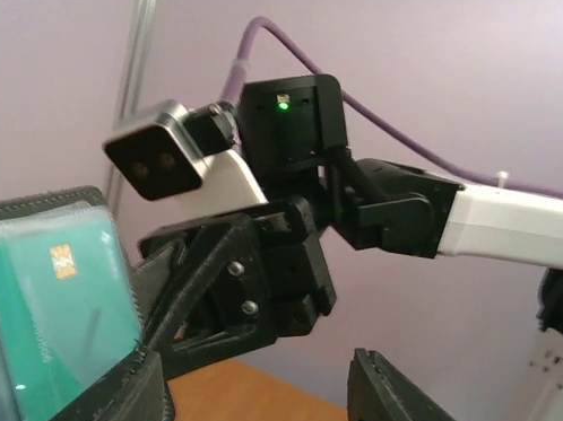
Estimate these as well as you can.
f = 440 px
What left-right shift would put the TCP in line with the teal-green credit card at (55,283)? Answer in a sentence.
Measured sideways from the fingers, the position of the teal-green credit card is 6.5 cm left.
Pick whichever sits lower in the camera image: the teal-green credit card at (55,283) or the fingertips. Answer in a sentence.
The fingertips are lower in the camera image.
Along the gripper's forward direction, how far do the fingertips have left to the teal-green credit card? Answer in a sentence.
Ignoring sideways offset, the teal-green credit card is ahead of the fingertips along the approach axis by 4.8 cm.
